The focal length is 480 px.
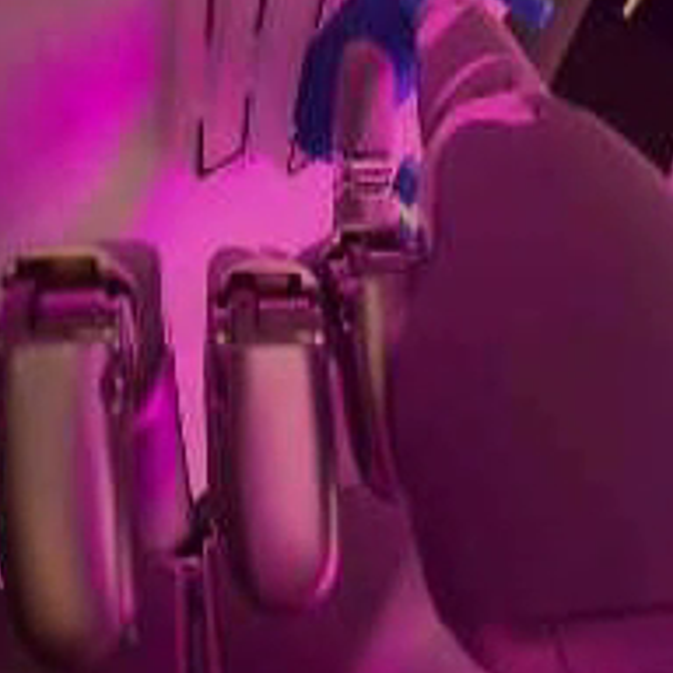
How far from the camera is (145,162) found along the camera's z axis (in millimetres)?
131

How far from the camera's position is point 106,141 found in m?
0.115

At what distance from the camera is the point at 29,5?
0.254 feet

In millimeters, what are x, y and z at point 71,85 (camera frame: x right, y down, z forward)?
(-64, -42, 97)

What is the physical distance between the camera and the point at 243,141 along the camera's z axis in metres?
0.144

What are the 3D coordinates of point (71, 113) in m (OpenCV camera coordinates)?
(-0.066, -0.039, 0.101)

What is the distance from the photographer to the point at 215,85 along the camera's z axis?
0.120m

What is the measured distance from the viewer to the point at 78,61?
95 millimetres

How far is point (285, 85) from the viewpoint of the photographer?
13.8cm

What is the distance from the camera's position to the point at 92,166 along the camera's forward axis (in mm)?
116

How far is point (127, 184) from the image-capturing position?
0.427ft

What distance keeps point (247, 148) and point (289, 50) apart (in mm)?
31

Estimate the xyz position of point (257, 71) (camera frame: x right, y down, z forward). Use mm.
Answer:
(-24, -59, 127)
